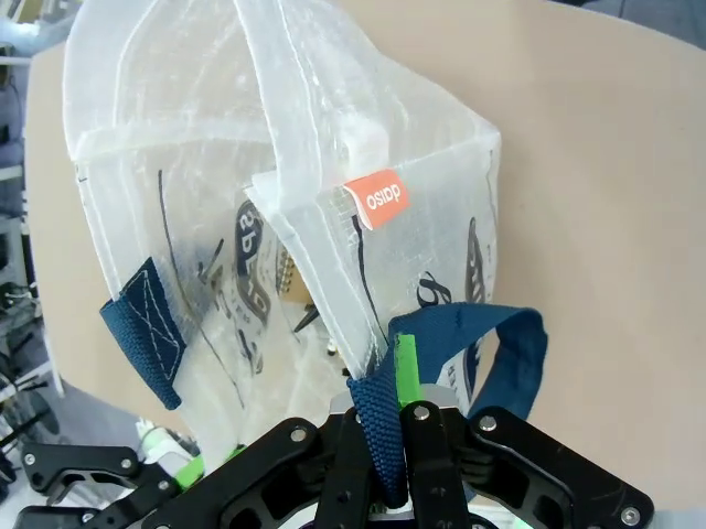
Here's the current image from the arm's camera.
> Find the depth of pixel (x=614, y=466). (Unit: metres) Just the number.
0.400
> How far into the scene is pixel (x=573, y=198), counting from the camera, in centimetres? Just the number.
33.7
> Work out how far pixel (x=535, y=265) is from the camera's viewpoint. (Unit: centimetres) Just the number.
36.3
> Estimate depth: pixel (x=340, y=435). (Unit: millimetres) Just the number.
99
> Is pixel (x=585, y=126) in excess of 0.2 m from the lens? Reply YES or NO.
YES.
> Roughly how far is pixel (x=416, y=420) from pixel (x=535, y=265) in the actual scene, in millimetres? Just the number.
311
